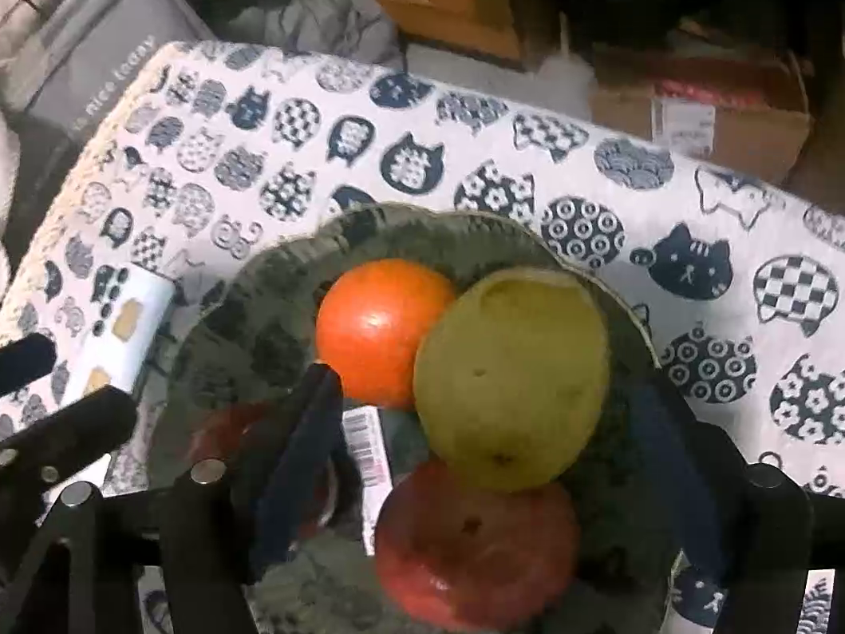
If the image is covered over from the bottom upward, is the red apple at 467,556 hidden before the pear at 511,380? Yes.
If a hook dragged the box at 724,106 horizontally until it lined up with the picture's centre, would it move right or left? Left.
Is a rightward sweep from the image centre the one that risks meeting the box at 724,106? Yes.
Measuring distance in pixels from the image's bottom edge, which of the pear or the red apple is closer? The red apple.
